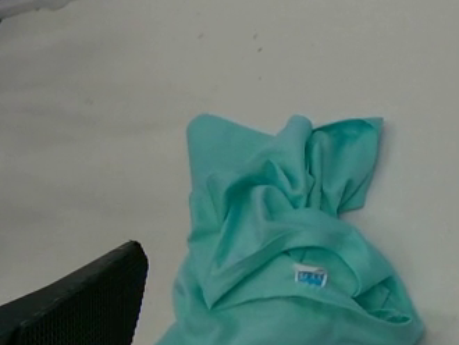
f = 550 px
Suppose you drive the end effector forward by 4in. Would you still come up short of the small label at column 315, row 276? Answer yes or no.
yes
